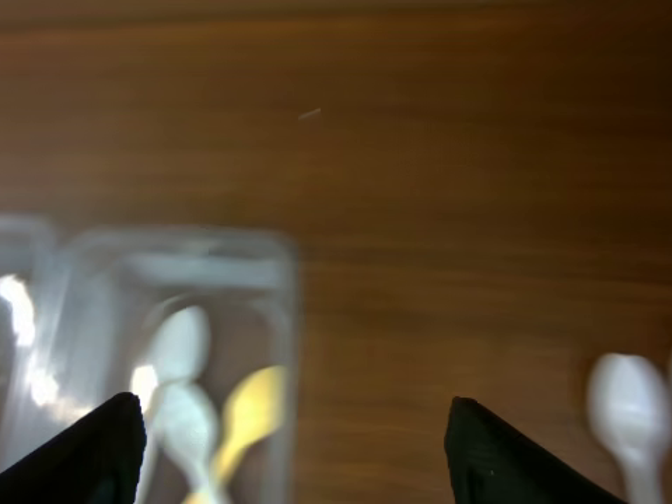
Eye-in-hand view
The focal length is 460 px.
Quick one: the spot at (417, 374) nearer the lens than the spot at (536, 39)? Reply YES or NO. YES
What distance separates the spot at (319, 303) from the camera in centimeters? 33.1
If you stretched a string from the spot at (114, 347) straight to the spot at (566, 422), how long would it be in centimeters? 31.3
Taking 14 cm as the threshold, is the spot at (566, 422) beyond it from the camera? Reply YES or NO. YES
